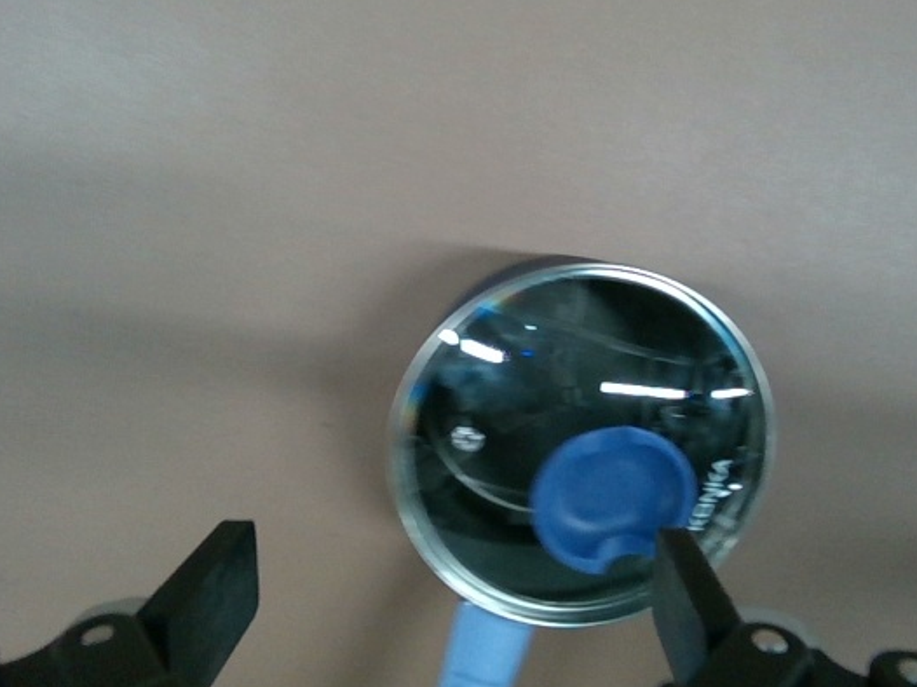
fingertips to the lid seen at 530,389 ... 16.1 centimeters
